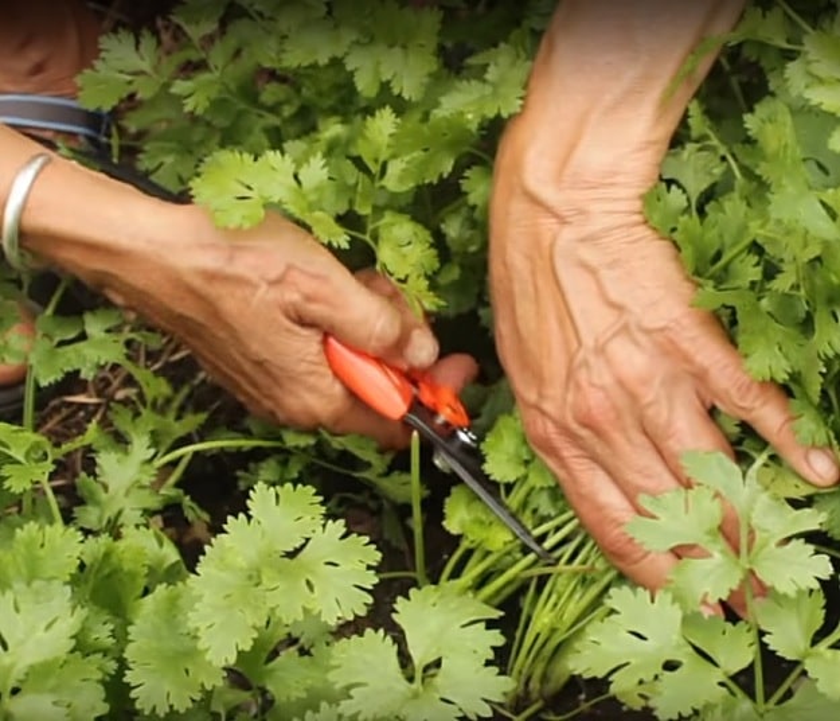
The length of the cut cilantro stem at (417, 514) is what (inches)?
2.4 inches
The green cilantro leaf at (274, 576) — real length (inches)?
2.7 inches
